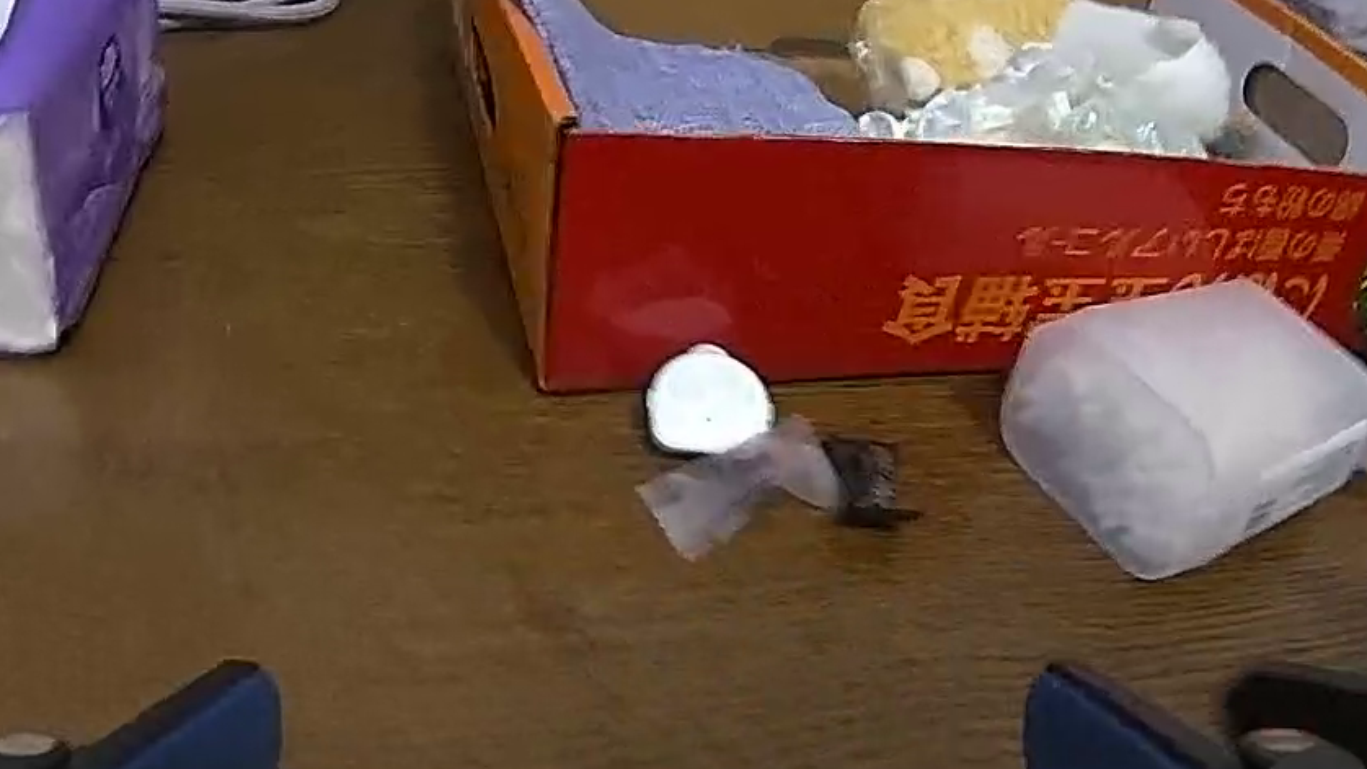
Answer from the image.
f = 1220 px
<question>If the robot exchanged the positions of the white cap located at (707,402) and the translucent plastic pack, would the translucent plastic pack appear on the left or right of the white cap located at (707,402)?</question>
<answer>left</answer>
<question>After a 90-degree counterclockwise rotation of the image, is the white cap located at (707,402) positioned above or below the translucent plastic pack?</question>
<answer>below</answer>
<question>Of two statements, 'the red cardboard box located at (989,276) is left of the centre' and 'the red cardboard box located at (989,276) is right of the centre', which is false, the first or the second?</question>
<answer>the first</answer>
<question>Does moving the red cardboard box located at (989,276) to the image centre require decreasing its x-coordinate?</question>
<answer>yes</answer>
